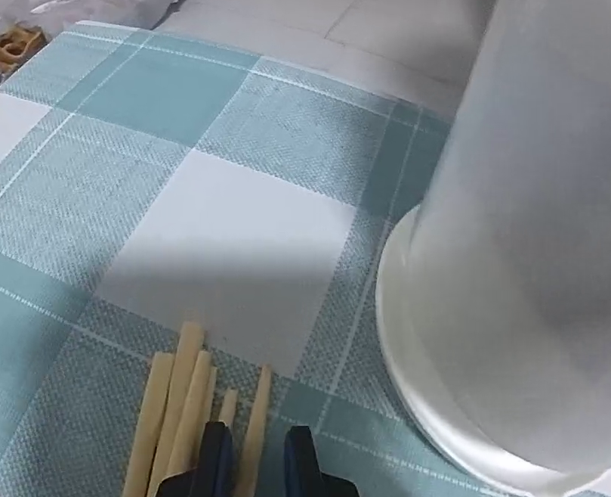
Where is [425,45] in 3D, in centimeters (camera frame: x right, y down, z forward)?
(31.0, -52.2, 108.4)

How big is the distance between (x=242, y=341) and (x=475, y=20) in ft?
4.733

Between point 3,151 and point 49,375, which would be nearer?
point 49,375

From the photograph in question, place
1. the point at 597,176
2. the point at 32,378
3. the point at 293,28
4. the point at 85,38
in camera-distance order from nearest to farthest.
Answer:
the point at 597,176 < the point at 32,378 < the point at 85,38 < the point at 293,28

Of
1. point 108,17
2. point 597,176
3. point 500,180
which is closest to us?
point 597,176

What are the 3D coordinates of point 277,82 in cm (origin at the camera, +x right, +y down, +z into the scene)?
(-1.2, -8.0, 21.5)

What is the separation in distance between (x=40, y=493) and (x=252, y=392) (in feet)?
0.231

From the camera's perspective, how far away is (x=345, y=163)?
0.627 feet

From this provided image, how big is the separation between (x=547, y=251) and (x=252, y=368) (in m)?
0.094

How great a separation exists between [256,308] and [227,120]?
0.089 metres

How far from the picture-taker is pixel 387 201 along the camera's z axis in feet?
0.602

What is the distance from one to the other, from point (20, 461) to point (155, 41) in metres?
0.208

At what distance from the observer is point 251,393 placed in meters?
0.132

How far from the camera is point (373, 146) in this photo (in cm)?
20.0

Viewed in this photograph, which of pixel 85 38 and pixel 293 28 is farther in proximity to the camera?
pixel 293 28

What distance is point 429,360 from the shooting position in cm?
12.0

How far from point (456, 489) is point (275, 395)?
0.064 meters

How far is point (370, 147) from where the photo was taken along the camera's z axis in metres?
0.199

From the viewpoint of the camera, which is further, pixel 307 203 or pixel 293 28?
pixel 293 28

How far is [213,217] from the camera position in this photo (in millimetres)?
165

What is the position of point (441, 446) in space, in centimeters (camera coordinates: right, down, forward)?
(4.0, 5.5, 12.1)

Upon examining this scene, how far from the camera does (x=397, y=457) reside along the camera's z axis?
0.128 m

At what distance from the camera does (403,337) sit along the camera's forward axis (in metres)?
0.130
